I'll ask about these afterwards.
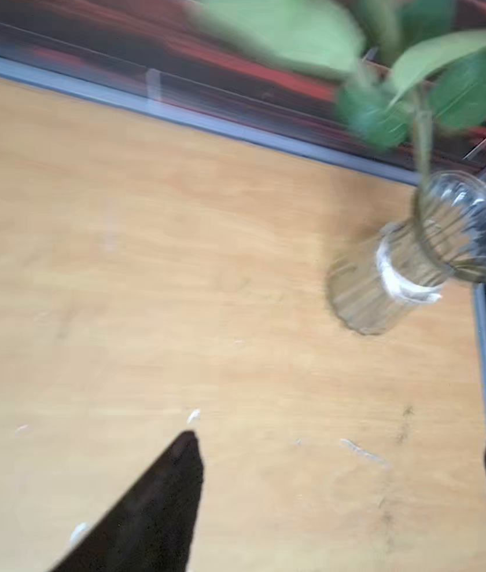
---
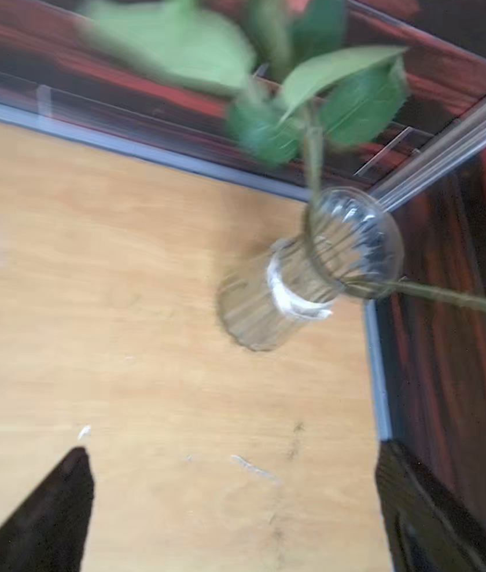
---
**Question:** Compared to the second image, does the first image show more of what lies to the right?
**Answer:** no

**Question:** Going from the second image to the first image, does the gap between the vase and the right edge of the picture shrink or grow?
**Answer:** shrink

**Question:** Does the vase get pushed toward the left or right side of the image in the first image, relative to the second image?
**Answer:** right

